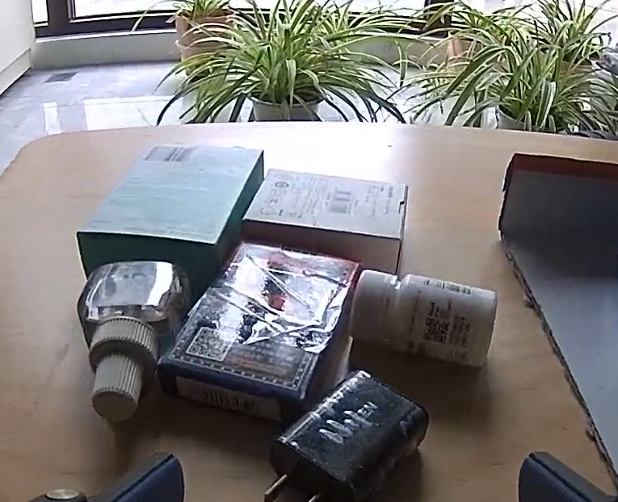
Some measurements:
How much distance separates the camera from pixel (x=393, y=48) in centimeters?
155 centimetres
Which one is less deep in the scene, pixel (x=570, y=75) or pixel (x=149, y=225)?
pixel (x=149, y=225)
Pick the farther one: pixel (x=598, y=286) or pixel (x=208, y=440).
pixel (x=598, y=286)
What's the distance to pixel (x=107, y=22) from the camera position in centimeters?
172 centimetres
Tell me how far it is between pixel (x=570, y=75) and pixel (x=357, y=102). Use centimeters.
48 centimetres
